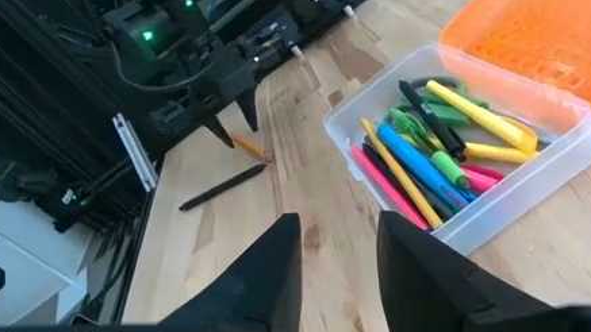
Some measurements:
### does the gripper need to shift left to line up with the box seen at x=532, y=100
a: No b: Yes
a

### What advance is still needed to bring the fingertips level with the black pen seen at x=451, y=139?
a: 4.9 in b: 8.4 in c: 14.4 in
b

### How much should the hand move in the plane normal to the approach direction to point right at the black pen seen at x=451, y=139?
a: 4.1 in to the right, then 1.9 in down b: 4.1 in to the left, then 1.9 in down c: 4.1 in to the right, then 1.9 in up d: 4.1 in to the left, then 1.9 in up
a

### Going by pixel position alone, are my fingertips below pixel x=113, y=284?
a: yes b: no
b

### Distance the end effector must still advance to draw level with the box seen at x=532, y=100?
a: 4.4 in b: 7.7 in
b

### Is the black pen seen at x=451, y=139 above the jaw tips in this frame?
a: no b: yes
b

